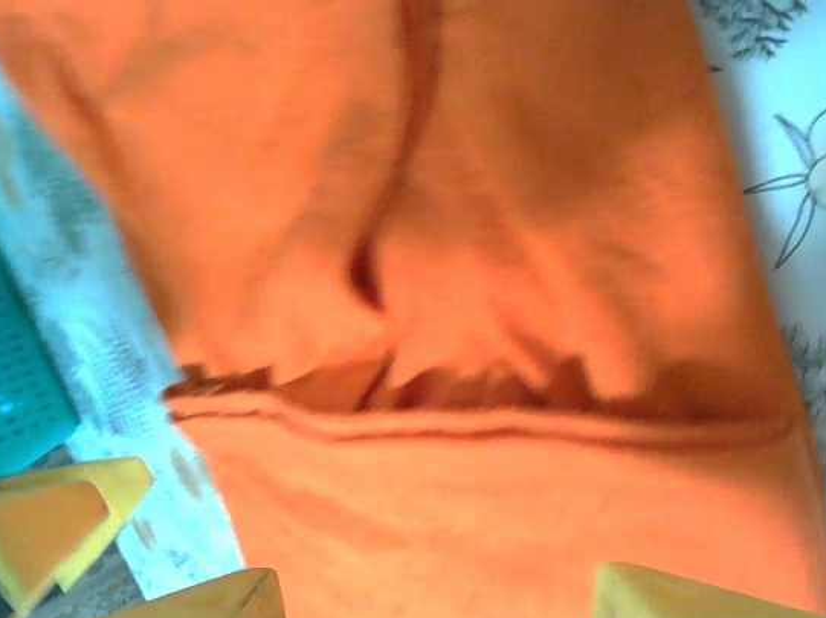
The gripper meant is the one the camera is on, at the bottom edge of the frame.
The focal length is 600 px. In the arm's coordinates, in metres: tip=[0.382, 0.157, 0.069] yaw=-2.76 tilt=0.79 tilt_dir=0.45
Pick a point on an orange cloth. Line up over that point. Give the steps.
Orange cloth: at (437, 235)
Spot straight below the gripper: (588, 468)
Offset right in the image ~ -0.041 m
Offset up in the image ~ 0.040 m
Image right, in the arm's axes = (cos(yaw), sin(yaw)) = (cos(-2.76), sin(-2.76)) = (-0.928, -0.372)
Image up, in the arm's axes = (-sin(yaw), cos(yaw)) = (0.372, -0.928)
Move = offset right * image right + offset up * image up = -0.041 * (-0.928, -0.372) + 0.040 * (0.372, -0.928) = (0.053, -0.022) m
New position = tip + move = (0.382, 0.157) + (0.053, -0.022) = (0.435, 0.135) m
Distance to move = sqrt(0.053**2 + (-0.022)**2) = 0.057 m
Lined up to begin with (within 0.02 m)? 0.057 >= 0.02, so no
